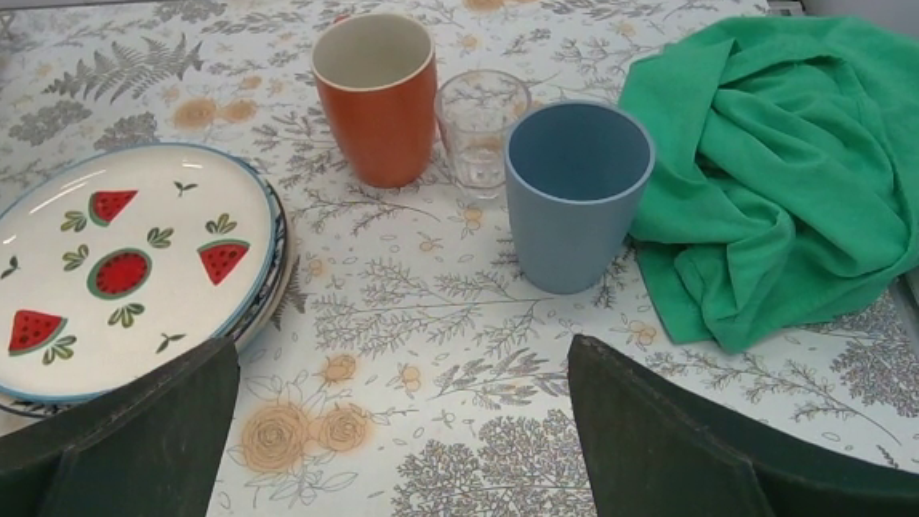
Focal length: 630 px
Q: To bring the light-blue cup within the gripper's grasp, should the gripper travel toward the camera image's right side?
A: yes
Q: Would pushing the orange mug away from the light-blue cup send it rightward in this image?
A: no
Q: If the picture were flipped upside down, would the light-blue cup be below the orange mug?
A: no
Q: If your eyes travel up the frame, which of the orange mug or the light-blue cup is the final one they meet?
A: the orange mug
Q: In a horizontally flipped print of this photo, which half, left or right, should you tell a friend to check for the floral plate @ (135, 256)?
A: right
